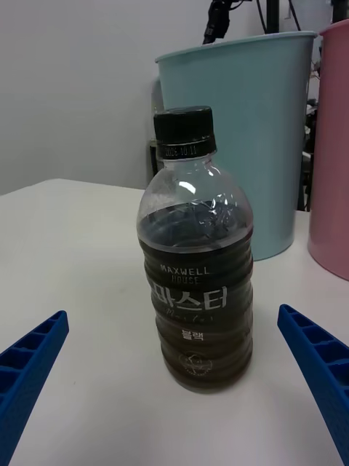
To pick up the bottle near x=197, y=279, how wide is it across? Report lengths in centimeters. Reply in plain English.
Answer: 6.3 cm or so.
